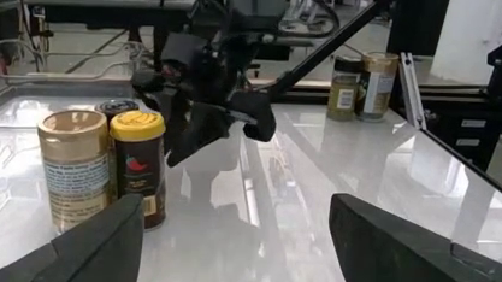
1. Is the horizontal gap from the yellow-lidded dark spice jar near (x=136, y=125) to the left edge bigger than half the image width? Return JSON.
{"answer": "no"}
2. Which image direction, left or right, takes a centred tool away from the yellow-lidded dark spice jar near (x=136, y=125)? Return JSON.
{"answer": "right"}
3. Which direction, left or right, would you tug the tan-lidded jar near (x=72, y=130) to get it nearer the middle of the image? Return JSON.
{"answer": "right"}
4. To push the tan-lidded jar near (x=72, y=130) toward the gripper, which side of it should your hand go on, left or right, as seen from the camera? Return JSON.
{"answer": "left"}
